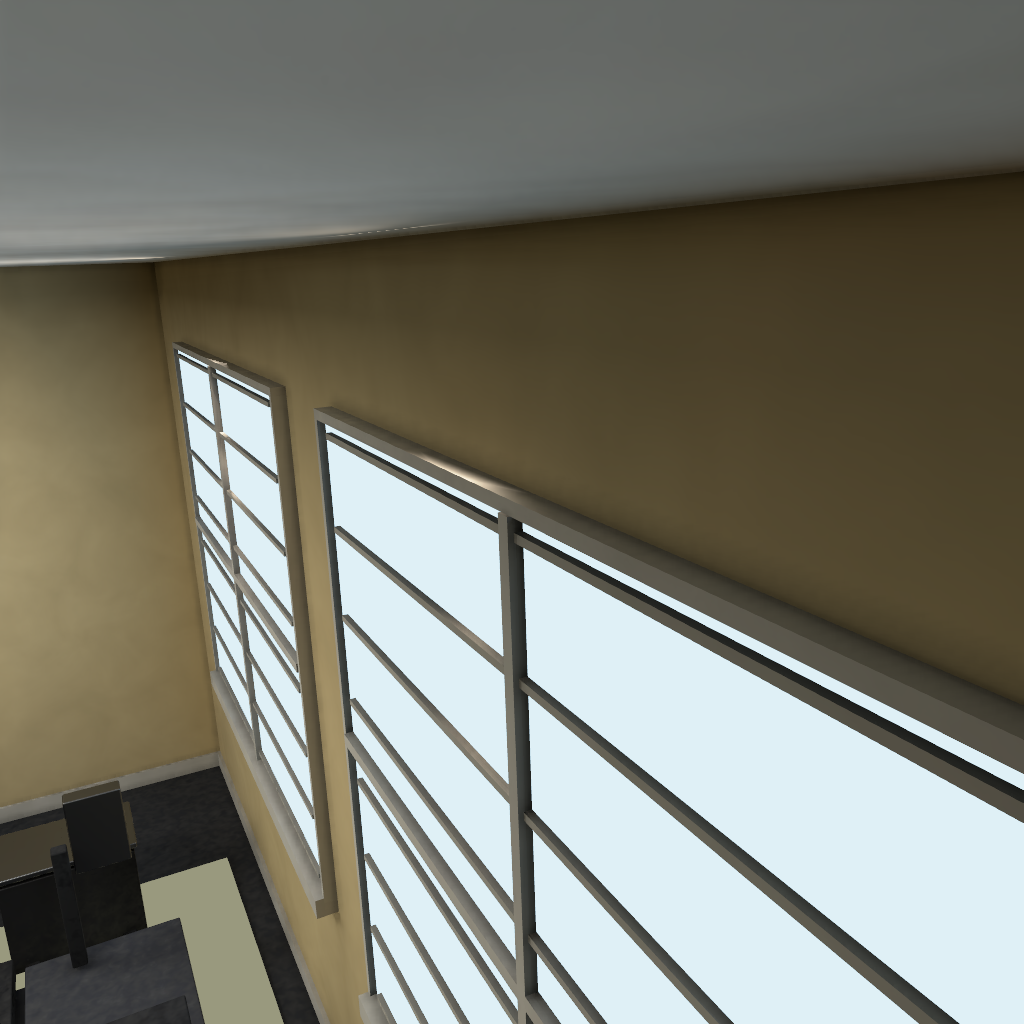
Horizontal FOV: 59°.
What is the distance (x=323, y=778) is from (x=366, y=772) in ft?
2.512

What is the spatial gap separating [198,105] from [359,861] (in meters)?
2.520

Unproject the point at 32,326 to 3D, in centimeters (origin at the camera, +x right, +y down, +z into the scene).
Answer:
(-244.8, -94.7, 465.2)

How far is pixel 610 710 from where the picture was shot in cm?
117.0

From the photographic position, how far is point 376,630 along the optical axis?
6.785 ft

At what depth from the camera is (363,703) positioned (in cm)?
227.0

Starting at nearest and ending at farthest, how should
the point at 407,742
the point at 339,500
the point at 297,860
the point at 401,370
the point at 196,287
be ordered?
the point at 401,370, the point at 407,742, the point at 339,500, the point at 297,860, the point at 196,287

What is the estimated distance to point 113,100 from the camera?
0.242 meters

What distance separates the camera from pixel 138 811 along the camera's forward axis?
517.9 cm

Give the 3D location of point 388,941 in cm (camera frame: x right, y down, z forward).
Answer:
(-32.8, 113.9, 241.7)

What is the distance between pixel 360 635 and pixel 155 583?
3.514 metres

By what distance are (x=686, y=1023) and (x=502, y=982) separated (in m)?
0.654

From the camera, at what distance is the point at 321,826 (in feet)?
9.761

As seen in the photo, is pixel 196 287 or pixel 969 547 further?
pixel 196 287

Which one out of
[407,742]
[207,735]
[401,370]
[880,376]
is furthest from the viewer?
[207,735]

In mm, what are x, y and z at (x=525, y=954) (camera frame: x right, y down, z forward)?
(22, 730, 1503)

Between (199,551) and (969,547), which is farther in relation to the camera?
(199,551)

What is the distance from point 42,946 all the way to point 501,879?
3391 millimetres

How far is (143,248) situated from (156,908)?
3.628 meters

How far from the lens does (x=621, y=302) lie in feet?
3.453

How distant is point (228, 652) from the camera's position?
4335 millimetres

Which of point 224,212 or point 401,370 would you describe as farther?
point 401,370

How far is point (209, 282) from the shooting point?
3.443 meters
